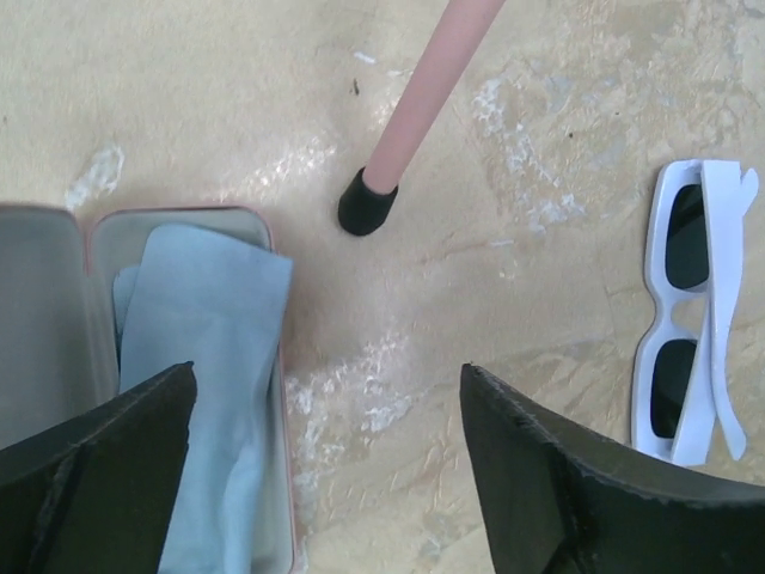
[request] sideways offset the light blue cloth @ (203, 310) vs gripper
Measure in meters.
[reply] left: 0.051 m
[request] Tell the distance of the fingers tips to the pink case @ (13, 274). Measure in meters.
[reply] 0.089 m
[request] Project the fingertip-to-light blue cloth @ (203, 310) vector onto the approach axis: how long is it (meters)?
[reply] 0.048 m
